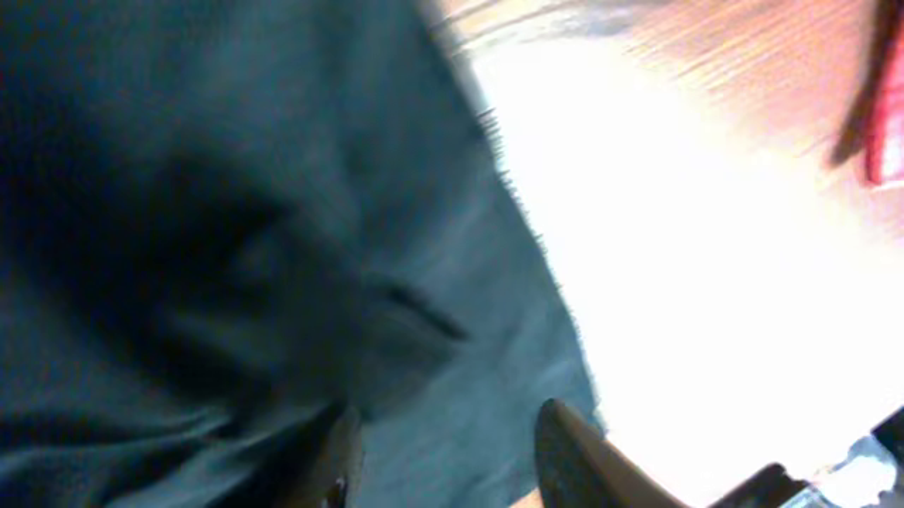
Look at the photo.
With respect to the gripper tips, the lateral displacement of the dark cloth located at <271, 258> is 4.2 centimetres to the left.
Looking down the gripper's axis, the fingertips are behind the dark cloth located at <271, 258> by 2.6 centimetres.
